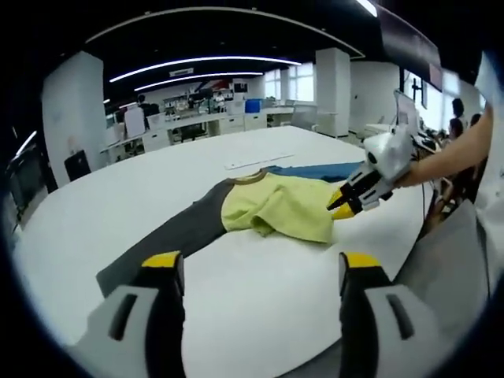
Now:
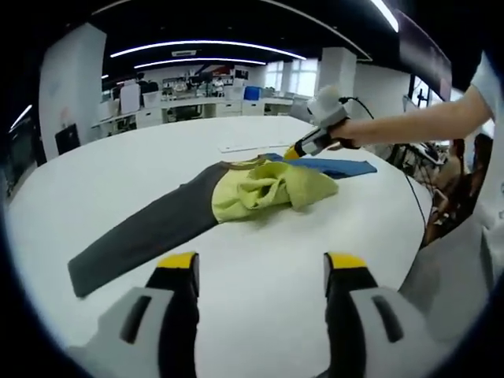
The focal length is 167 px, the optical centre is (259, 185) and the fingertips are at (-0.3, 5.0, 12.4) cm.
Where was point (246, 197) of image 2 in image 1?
[252, 207]
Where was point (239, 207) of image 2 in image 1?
[245, 217]
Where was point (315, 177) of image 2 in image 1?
[314, 184]
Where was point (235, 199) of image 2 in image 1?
[243, 210]
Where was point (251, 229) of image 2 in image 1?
[258, 235]
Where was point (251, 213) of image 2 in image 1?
[258, 222]
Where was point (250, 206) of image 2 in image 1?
[255, 216]
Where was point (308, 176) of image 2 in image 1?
[307, 184]
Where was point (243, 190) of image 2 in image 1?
[249, 202]
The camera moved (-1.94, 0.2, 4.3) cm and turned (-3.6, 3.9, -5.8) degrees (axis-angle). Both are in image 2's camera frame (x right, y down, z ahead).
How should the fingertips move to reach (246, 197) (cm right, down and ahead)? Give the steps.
Match in image 1: (252, 207)
Lens distortion: small
With the camera's turn undone = (252, 207) rotated by (3.6, -3.9, 5.8) degrees = (239, 195)
Parallax in x = 239 − 246 = -7 px, too small to triangulate
Estimated depth ≈ 30.0 cm
Right of the camera ≈ -2.5 cm
Down from the camera ≈ 2.1 cm
Offset = (right, down, depth) − fingertips = (-2.5, 2.1, 30.0) − (-0.3, 5.0, 12.4) = (-2.2, -2.9, 17.6) cm
Would closing now pinch that exact spot? no
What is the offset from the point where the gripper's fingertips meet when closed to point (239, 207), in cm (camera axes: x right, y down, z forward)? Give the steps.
Match in image 1: (245, 217)
Lens distortion: small
With the camera's turn undone = (245, 217) rotated by (3.6, -3.9, 5.8) degrees = (231, 204)
Parallax in x = 231 − 239 = -8 px, too small to triangulate
Estimated depth ≈ 28.5 cm
Right of the camera ≈ -3.6 cm
Down from the camera ≈ 3.8 cm
Offset = (right, down, depth) − fingertips = (-3.6, 3.8, 28.5) − (-0.3, 5.0, 12.4) = (-3.3, -1.2, 16.1) cm
Would closing now pinch that exact spot? no
